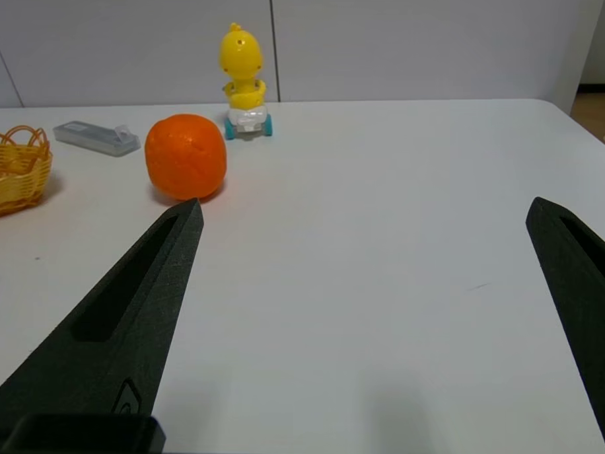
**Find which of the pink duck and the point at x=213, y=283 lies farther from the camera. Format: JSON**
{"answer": null}

